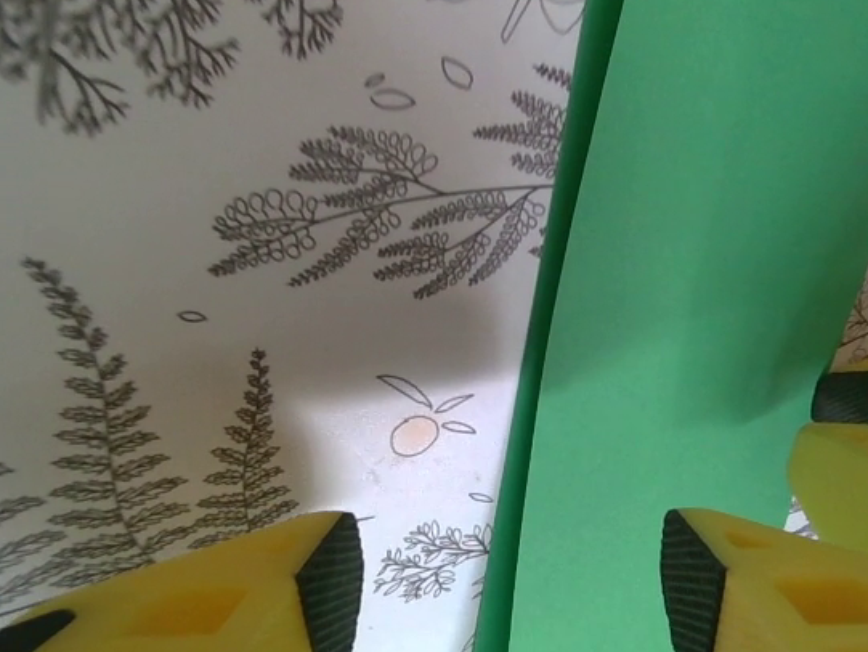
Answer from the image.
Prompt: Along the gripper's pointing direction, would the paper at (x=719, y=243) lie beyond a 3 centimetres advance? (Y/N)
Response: Y.

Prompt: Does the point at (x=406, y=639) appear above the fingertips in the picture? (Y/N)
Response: N.

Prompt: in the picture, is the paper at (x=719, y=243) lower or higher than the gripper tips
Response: Higher.

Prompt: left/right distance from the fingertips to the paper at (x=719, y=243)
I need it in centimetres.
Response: Right: 4.2 centimetres.

